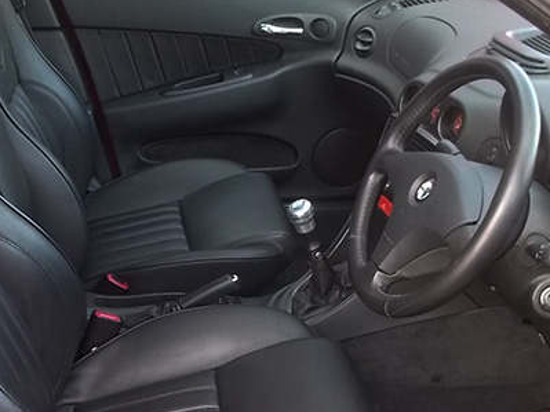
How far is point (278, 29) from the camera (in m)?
1.851
